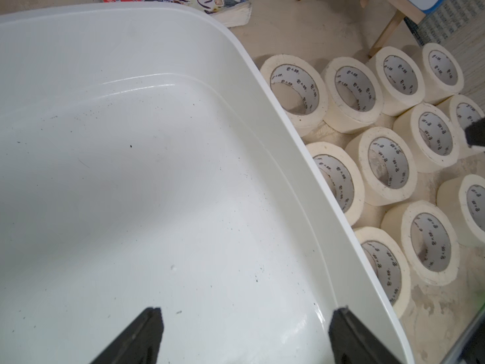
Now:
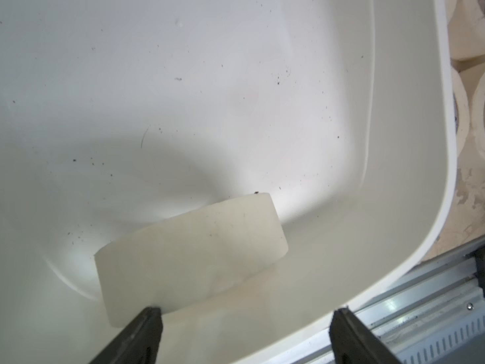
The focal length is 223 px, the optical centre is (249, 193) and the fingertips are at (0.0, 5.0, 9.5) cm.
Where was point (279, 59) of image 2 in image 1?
[254, 262]
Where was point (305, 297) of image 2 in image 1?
out of view
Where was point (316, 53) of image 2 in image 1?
[279, 246]
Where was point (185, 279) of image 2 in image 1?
out of view
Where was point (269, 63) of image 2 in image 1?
[247, 268]
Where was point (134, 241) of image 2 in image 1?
out of view
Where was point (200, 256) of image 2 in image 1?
out of view
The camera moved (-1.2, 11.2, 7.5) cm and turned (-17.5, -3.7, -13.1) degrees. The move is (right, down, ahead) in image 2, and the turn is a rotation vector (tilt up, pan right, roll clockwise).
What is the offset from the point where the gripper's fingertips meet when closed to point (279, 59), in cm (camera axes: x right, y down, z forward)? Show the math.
Same point in image 1: (254, 262)
Lens distortion: small, but non-square pixels can throw off triangulation
Depth by eye ≈ 20.4 cm
Right of the camera ≈ 2.7 cm
Down from the camera ≈ -11.5 cm
From the fingertips = (right, down, depth) - fingertips = (2.7, -11.5, 20.4) - (0.0, 5.0, 9.5) = (2.7, -16.5, 10.9) cm
Would the fingertips close on that exact spot? no
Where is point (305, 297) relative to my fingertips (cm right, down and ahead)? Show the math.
Same point in image 1: out of view, so can't triangulate
Depth by eye ≈ 15.6 cm
Right of the camera ≈ 3.9 cm
Down from the camera ≈ 6.9 cm
From the fingertips = (right, down, depth) - fingertips = (3.9, 6.9, 15.6) - (0.0, 5.0, 9.5) = (3.9, 1.9, 6.1) cm
Would the fingertips close on that exact spot? no
